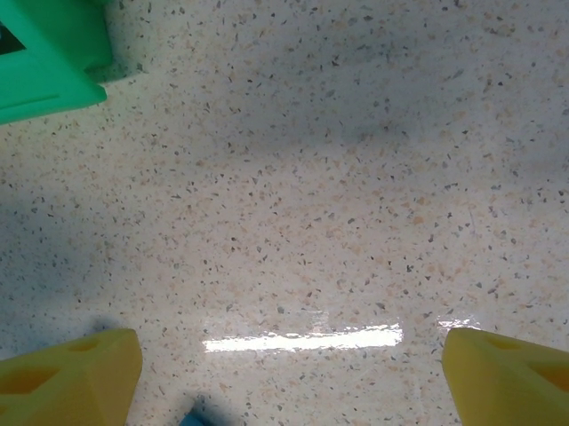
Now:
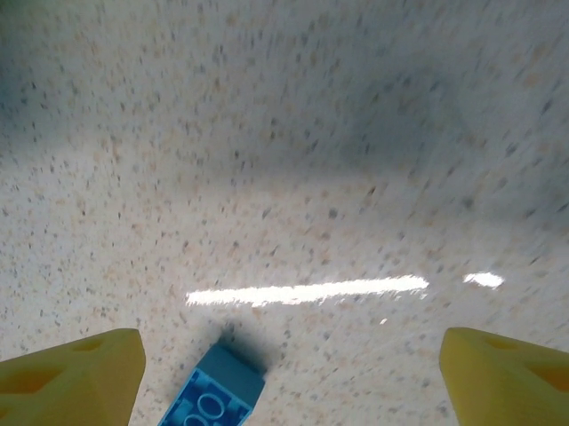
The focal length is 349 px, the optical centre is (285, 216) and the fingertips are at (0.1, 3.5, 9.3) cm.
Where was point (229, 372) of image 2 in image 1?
out of view
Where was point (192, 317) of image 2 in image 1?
[169, 389]
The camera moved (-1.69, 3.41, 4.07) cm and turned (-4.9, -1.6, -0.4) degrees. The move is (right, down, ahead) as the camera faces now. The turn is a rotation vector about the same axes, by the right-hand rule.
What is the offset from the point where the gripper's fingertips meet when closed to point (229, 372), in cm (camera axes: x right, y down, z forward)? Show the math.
In image 1: out of view, so can't triangulate
Estimated depth ≈ 16.0 cm
Right of the camera = (x - centre x) × depth / focal length = (229 - 285) × 16.0 / 349 = -2.6 cm
Down from the camera = (y - centre y) × depth / focal length = (372 - 216) × 16.0 / 349 = 7.2 cm
From the fingertips = (right, down, depth) - fingertips = (-2.6, 7.2, 16.0) - (0.1, 3.5, 9.3) = (-2.7, 3.7, 6.7) cm
Between the fingers? no
